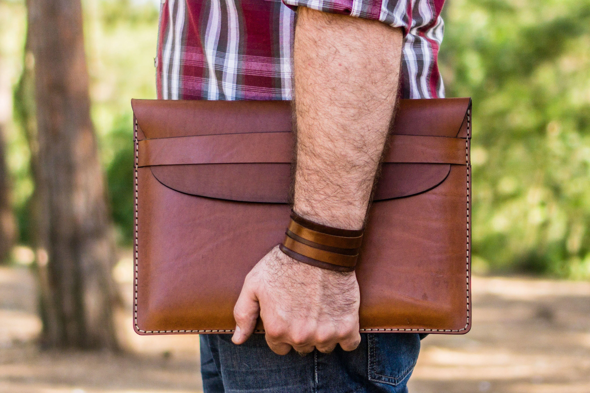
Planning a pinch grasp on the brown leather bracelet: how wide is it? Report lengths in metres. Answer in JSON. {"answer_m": 0.039}
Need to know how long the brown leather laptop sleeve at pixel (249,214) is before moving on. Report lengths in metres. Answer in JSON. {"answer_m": 0.343}
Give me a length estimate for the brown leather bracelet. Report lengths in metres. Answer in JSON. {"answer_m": 0.072}
